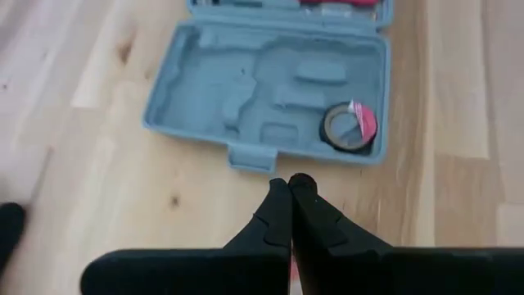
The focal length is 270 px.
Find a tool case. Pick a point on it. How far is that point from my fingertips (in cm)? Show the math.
Where the fingertips would meet: pixel (288, 196), depth: about 11.0 cm
Tool case: pixel (270, 60), depth: about 25.7 cm
Ahead = object depth - fingertip depth = 25.7 - 11.0 = 14.7 cm
Right of the fingertips: about -0.4 cm
Down from the fingertips: about -10.6 cm
Total distance = sqrt(ahead^2 + right^2 + down^2) = sqrt(14.7^2 + (-0.4)^2 + (-10.6)^2) = 18.1 cm
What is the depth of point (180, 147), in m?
0.248
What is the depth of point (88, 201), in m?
0.240
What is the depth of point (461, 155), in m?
0.225
